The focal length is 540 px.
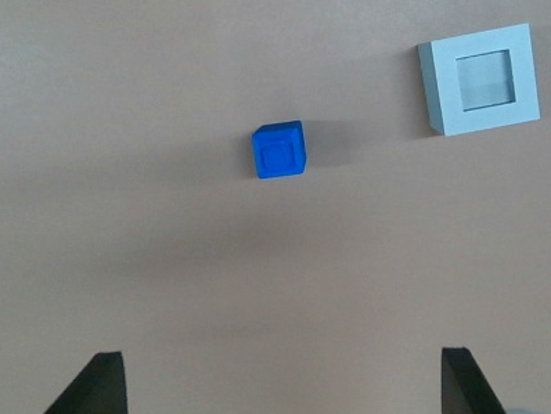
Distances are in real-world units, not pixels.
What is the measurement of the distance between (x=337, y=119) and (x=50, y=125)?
0.317 m

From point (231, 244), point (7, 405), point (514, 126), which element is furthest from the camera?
point (7, 405)

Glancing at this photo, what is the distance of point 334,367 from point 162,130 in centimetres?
34.3

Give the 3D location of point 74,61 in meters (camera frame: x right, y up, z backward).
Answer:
(-0.217, 0.158, -0.584)

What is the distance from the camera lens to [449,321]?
62.0 centimetres

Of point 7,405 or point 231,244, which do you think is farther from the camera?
point 7,405

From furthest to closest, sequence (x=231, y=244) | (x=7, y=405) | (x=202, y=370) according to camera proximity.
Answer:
(x=7, y=405)
(x=202, y=370)
(x=231, y=244)

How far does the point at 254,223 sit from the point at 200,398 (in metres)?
0.236

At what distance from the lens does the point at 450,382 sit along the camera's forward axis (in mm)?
133

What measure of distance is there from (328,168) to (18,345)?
1.436ft

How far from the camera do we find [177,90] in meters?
0.581

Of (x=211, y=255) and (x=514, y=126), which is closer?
(x=514, y=126)

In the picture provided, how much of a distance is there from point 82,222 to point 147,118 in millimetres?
146

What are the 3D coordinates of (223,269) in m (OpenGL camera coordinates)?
(-0.059, -0.071, -0.632)

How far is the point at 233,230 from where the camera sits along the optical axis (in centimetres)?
61.8

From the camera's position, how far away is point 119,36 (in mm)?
571

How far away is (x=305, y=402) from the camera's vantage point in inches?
26.35

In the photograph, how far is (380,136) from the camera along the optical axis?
0.570 m

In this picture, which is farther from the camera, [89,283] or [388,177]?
[89,283]

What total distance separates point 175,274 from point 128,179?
0.404 feet

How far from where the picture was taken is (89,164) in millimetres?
614

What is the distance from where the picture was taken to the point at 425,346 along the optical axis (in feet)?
2.074

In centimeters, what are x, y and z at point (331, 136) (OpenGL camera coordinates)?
(6.2, 7.7, -57.6)
